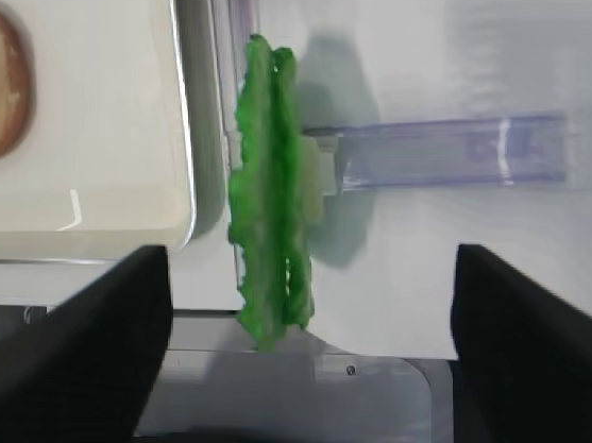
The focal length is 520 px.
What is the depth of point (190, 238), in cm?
27.1
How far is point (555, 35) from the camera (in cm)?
24.8
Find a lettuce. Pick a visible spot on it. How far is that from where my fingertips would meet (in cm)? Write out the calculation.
Where the fingertips would meet: at (310, 278), depth ≈ 12.2 cm
Lettuce: at (271, 208), depth ≈ 17.0 cm
Forward = object depth - fingertip depth = 17.0 - 12.2 = 4.8 cm
Right of the fingertips ≈ -1.3 cm
Down from the fingertips ≈ -1.3 cm
Total distance = sqrt(forward^2 + right^2 + down^2) = sqrt(4.8^2 + (-1.3)^2 + (-1.3)^2) = 5.1 cm
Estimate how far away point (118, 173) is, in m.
0.29
